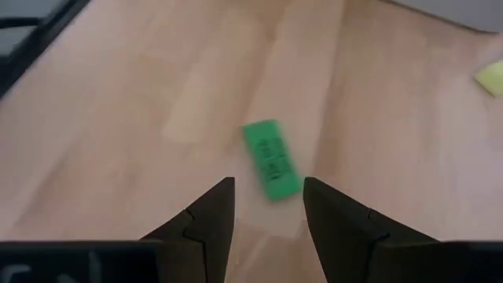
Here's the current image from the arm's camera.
the green eraser at <270, 158> distance along gripper axis (millimeters): 38
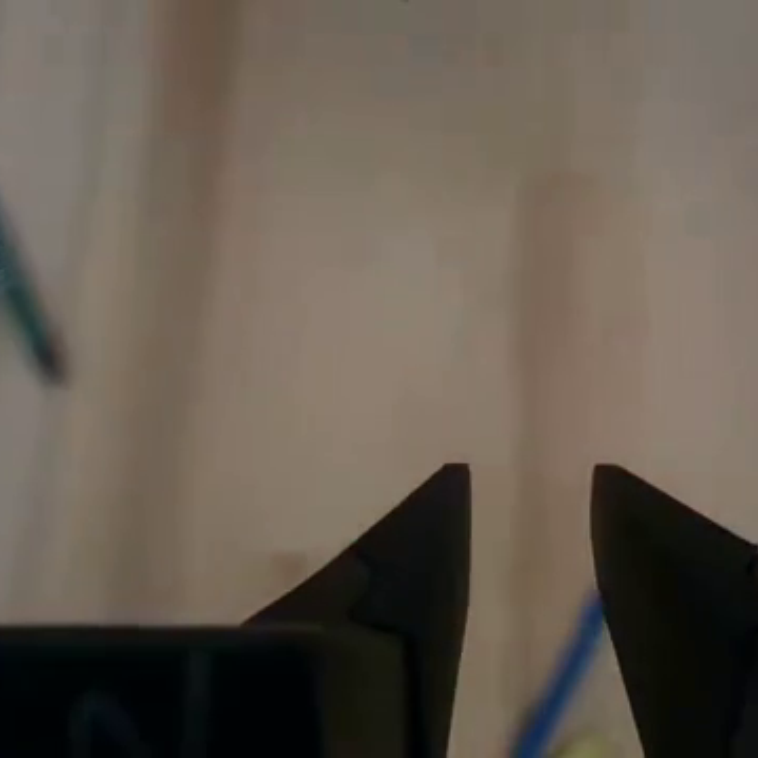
the green pen at <5, 276> distance along gripper axis (millimeters): 139
